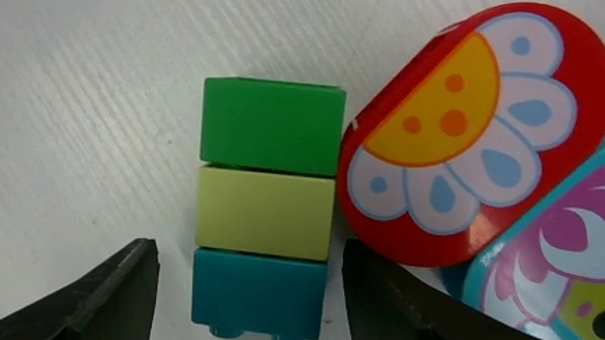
Input: The lime brick near [254, 212] closer than 1.4 centimetres to the fingertips? Answer in JSON.
Output: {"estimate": false}
Input: how far forward along the approach axis is the dark green brick near [282, 127] relative to the finger tips
Use cm. Answer in JSON.
Output: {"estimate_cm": 0.5}
Input: Are the gripper fingertips closer than 4 centimetres to the teal-blue brick near [244, 291]? Answer in JSON.
Output: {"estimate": true}
Input: How far does the dark green brick near [282, 127] sit to either side of the jaws? Use cm. Answer in JSON. Positive means right.
Output: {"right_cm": 0.7}
